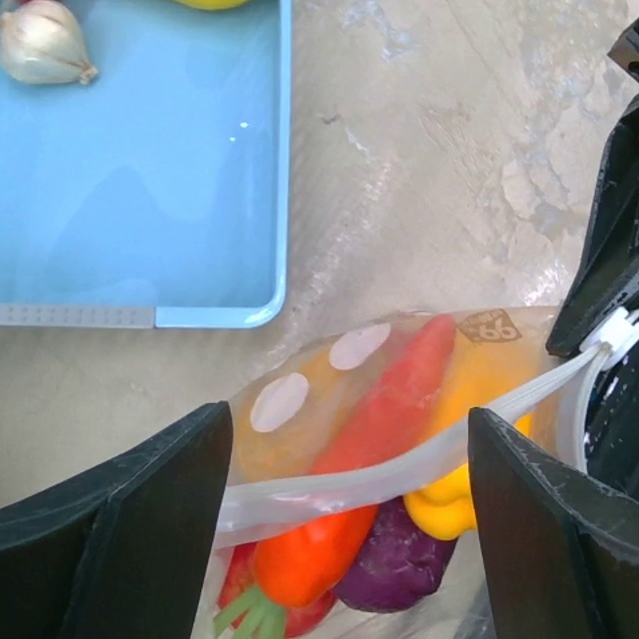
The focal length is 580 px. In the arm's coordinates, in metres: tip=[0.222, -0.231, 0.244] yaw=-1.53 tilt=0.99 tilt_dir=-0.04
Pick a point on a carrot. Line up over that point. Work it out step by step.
Carrot: pixel (304, 559)
Spot straight below the gripper: (321, 412)
Error right in the picture ≈ -0.009 m
Error up in the picture ≈ -0.061 m
Picture right, in the arm's axes = (cos(yaw), sin(yaw)) = (cos(-1.53), sin(-1.53)) = (0.041, -0.999)
Picture up, in the arm's axes = (-sin(yaw), cos(yaw)) = (0.999, 0.041)
Move = error right · picture right + error up · picture up = -0.009 · (0.041, -0.999) + (-0.061) · (0.999, 0.041) = (-0.061, 0.006) m
New position = tip + move = (0.222, -0.231) + (-0.061, 0.006) = (0.161, -0.225) m
Distance to move = √((-0.061)² + 0.006²) = 0.061 m
Lined up before the move (within 0.02 m)? 0.061 ≥ 0.02, so no
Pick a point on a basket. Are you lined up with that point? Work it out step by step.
Basket: pixel (60, 204)
Spot straight below the gripper: (321, 412)
Error right in the picture ≈ -0.169 m
Error up in the picture ≈ 0.130 m
Picture right, in the arm's axes = (cos(yaw), sin(yaw)) = (cos(-1.53), sin(-1.53)) = (0.041, -0.999)
Picture up, in the arm's axes = (-sin(yaw), cos(yaw)) = (0.999, 0.041)
Move = error right · picture right + error up · picture up = -0.169 · (0.041, -0.999) + 0.130 · (0.999, 0.041) = (0.123, 0.174) m
New position = tip + move = (0.222, -0.231) + (0.123, 0.174) = (0.345, -0.057) m
Distance to move = √(0.123² + 0.174²) = 0.213 m
Lined up (within 0.02 m)? 0.213 ≥ 0.02, so no
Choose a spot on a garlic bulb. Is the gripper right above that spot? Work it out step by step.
Garlic bulb: pixel (42, 52)
Spot straight below the gripper: (321, 412)
Error right in the picture ≈ -0.172 m
Error up in the picture ≈ 0.210 m
Picture right, in the arm's axes = (cos(yaw), sin(yaw)) = (cos(-1.53), sin(-1.53)) = (0.041, -0.999)
Picture up, in the arm's axes = (-sin(yaw), cos(yaw)) = (0.999, 0.041)
Move = error right · picture right + error up · picture up = -0.172 · (0.041, -0.999) + 0.210 · (0.999, 0.041) = (0.203, 0.180) m
New position = tip + move = (0.222, -0.231) + (0.203, 0.180) = (0.425, -0.051) m
Distance to move = √(0.203² + 0.180²) = 0.271 m
Lined up (within 0.02 m)? 0.271 ≥ 0.02, so no
